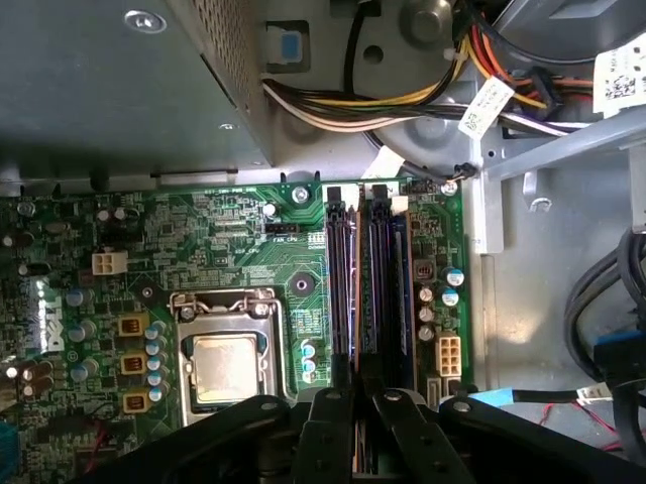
End to end, the small pale connector spans about two centimetres.
The distance of the small pale connector at (447,356) from the grey power-supply box at (111,90) is about seventeen centimetres.
In camera coordinates, the processor socket has a depth of nineteen centimetres.
